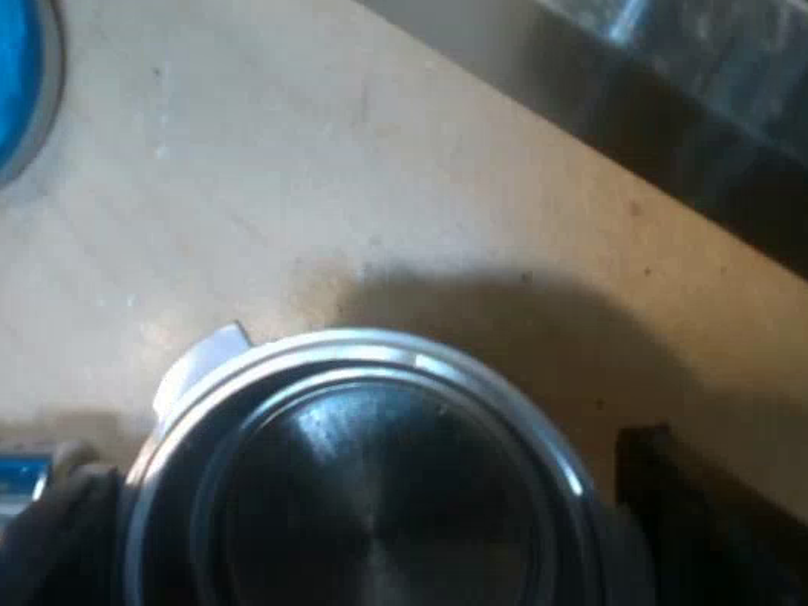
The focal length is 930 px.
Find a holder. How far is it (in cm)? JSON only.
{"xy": [368, 508], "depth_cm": 11.9}
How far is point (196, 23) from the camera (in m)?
0.146
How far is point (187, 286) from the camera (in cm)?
15.1
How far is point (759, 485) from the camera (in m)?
0.136
